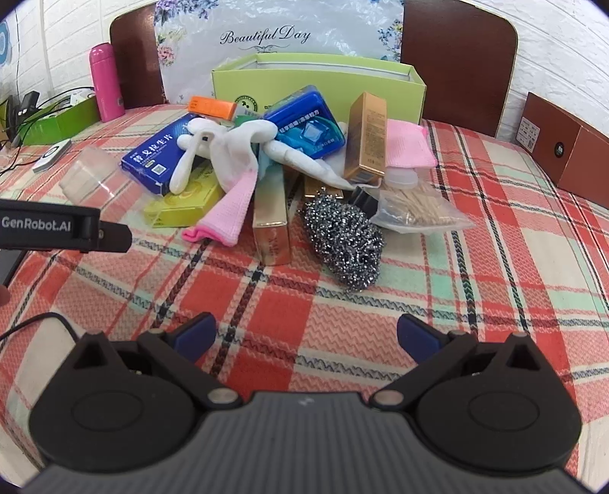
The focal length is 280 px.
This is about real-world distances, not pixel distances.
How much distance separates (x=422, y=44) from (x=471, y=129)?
0.589 ft

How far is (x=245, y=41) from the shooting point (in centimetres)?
41.0

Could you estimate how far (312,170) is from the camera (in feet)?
0.707

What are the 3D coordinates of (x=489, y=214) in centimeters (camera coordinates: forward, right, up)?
(25.2, 19.4, 3.4)

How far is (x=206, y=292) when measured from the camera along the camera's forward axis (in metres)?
0.182

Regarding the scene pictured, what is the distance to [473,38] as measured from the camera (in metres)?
0.312

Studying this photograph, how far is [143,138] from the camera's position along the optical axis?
0.372 m

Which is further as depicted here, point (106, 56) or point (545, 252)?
point (106, 56)

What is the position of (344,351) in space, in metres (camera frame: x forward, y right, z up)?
(0.156, 0.022, -0.061)

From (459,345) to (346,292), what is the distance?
112 millimetres

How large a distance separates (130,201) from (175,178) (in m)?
0.095

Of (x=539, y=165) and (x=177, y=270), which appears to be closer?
(x=177, y=270)

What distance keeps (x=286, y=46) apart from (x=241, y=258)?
1.357 ft

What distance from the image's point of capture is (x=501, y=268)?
202mm

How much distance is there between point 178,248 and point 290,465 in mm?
202

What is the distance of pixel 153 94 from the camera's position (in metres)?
0.512

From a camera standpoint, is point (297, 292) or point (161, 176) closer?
point (297, 292)

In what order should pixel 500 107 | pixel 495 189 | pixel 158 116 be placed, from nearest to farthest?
pixel 495 189, pixel 500 107, pixel 158 116

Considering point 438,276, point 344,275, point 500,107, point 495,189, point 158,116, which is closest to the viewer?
point 344,275

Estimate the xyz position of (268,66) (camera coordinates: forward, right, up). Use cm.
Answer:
(43.0, -6.6, 32.4)

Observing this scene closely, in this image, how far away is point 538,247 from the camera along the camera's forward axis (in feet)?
0.723

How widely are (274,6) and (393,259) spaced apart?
0.465 metres

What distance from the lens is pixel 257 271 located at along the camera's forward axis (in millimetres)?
197
